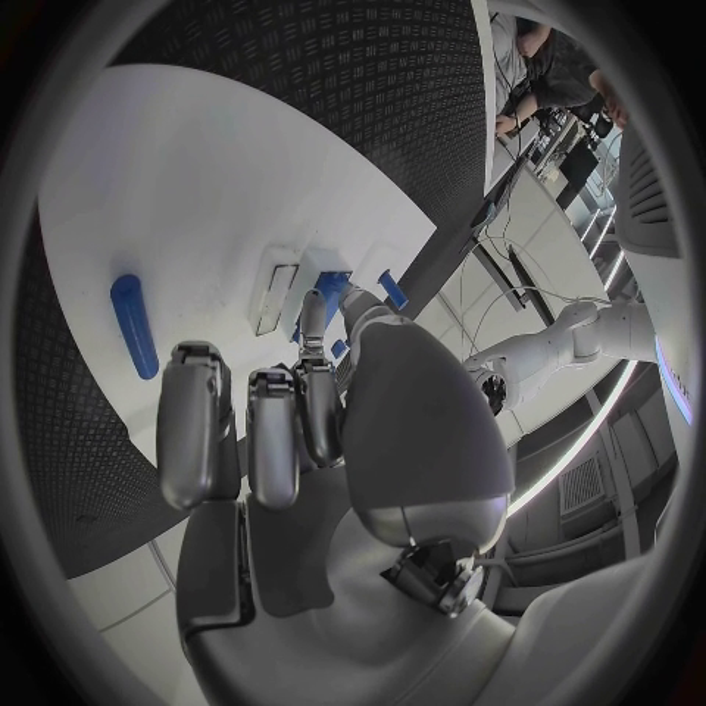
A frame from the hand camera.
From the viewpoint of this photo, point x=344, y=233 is 15 centimeters away.
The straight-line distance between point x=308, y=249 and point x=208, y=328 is 8 centimeters.
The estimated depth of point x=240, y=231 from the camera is 9 centimeters.
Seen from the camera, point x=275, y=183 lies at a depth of 8 centimeters.
